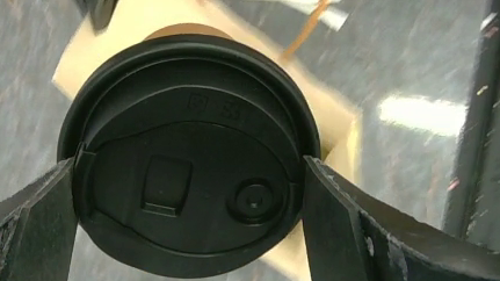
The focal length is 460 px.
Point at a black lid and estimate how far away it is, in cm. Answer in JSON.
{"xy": [188, 132], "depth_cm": 13.4}
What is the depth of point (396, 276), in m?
0.08
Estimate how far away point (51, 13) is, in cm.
69.8
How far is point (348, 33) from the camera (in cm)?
55.0
